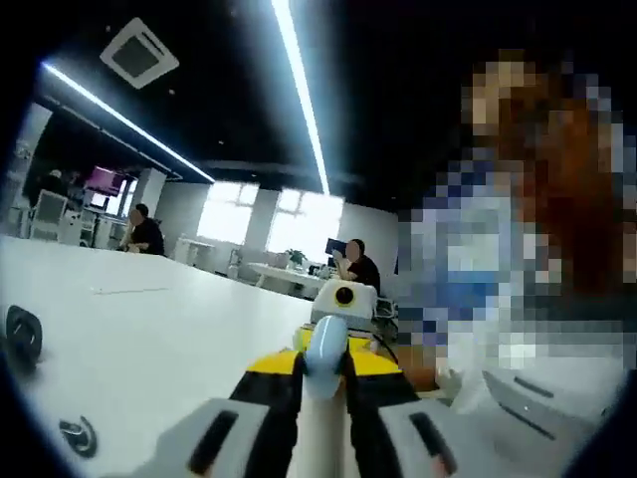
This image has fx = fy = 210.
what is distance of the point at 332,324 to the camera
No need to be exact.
0.13 m
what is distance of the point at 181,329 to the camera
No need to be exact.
0.29 m
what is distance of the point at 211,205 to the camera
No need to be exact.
4.69 m
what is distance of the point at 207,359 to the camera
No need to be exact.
0.23 m
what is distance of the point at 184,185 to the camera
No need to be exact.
4.75 m
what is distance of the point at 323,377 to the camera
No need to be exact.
0.10 m
